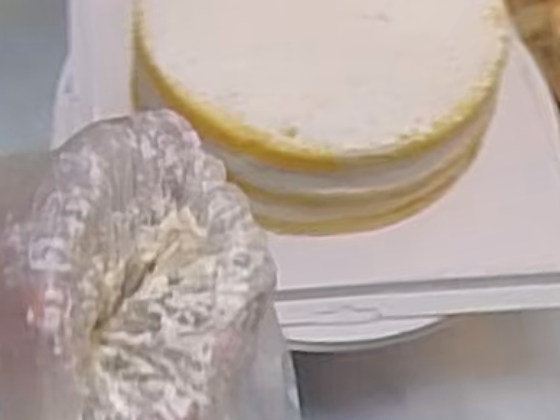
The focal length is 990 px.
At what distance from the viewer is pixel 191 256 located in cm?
29.7

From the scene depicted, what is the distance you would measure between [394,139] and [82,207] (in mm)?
241

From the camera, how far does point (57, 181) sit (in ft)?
0.887

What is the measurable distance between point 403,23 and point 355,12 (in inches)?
0.95

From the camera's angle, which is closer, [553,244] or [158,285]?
[158,285]

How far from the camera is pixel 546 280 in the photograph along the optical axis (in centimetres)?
53.9

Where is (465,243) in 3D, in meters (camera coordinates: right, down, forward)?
(0.096, 0.016, 0.544)

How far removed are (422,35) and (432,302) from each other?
0.137 meters

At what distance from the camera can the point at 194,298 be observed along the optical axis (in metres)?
0.289

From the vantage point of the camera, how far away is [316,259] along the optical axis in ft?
1.734

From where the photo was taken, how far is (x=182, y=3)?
512 mm

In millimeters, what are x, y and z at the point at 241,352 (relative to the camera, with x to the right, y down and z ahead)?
(-11, 40, 284)

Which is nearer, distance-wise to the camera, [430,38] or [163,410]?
[163,410]

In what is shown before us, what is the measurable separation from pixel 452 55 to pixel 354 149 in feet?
0.241

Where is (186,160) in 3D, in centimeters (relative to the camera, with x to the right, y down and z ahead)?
(-2.8, -1.5, 30.1)

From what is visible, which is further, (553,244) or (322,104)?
(553,244)

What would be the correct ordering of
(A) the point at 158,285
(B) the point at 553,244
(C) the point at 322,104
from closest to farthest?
(A) the point at 158,285, (C) the point at 322,104, (B) the point at 553,244

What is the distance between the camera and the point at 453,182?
54.0 centimetres

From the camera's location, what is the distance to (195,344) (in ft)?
0.894

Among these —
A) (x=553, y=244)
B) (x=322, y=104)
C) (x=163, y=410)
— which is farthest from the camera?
(x=553, y=244)

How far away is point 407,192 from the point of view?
1.691 ft

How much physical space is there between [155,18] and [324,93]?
0.099 metres

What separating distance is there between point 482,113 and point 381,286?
0.337 feet
